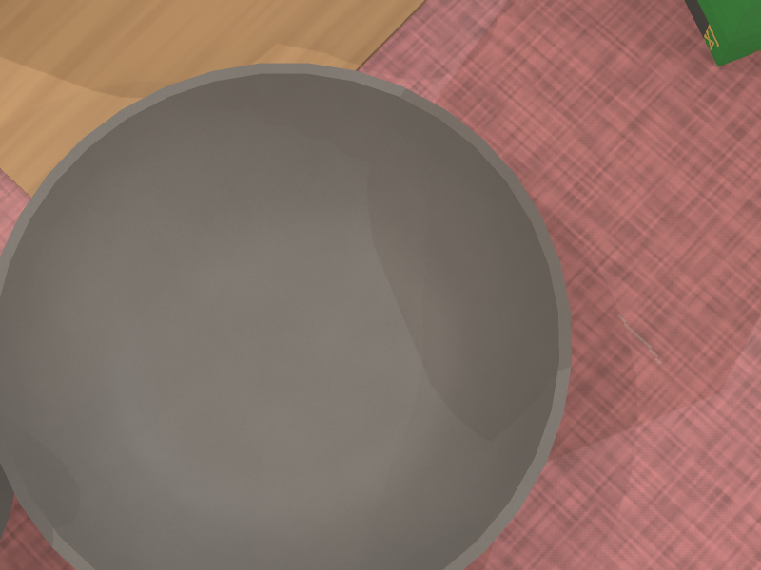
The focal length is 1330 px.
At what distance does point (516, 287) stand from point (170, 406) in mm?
97

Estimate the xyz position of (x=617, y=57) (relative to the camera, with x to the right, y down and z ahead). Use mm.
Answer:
(68, -65, 381)

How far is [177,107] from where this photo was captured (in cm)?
34.9

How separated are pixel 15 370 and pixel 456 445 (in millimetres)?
113

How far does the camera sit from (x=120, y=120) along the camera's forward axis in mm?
344

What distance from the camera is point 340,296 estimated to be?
360 millimetres

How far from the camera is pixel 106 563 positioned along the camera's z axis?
0.319 meters

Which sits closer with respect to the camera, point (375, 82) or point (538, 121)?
point (375, 82)

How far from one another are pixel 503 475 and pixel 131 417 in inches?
3.93

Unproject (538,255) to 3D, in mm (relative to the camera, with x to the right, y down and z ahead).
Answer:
(40, -7, 332)

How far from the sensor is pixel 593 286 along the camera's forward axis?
0.364 metres

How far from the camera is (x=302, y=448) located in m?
0.349

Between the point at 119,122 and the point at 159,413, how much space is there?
0.254 ft

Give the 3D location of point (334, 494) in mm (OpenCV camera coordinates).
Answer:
(-12, 54, 346)

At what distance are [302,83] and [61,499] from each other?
0.401 ft

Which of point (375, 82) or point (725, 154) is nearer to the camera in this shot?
point (375, 82)

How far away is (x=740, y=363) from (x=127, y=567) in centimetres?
16.8

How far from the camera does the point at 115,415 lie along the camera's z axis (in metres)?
0.350

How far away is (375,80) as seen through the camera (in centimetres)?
34.4

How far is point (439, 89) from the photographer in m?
0.381
